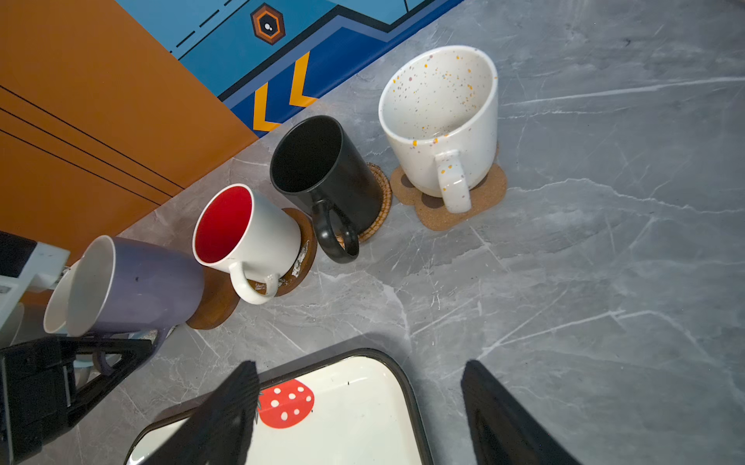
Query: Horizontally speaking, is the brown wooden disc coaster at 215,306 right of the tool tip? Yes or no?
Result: No
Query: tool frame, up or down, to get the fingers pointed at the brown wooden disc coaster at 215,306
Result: Down
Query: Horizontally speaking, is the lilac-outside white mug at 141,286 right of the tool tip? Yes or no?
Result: No
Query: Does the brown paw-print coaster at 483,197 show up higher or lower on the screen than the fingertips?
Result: Higher
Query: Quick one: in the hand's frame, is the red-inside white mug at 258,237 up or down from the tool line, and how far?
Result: Down: 3.8 cm
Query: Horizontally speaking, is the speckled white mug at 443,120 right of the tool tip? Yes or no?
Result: Yes
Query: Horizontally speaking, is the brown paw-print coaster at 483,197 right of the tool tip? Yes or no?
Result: Yes
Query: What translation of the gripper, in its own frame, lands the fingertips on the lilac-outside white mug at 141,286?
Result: Left: 20.8 cm, down: 7.3 cm and forward: 13.7 cm
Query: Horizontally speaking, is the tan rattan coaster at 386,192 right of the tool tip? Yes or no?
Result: Yes
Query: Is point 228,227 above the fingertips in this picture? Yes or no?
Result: Yes
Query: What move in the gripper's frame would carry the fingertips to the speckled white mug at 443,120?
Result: Right: 8.8 cm, up: 5.6 cm and forward: 22.9 cm
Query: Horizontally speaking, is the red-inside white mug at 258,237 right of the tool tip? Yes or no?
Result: No
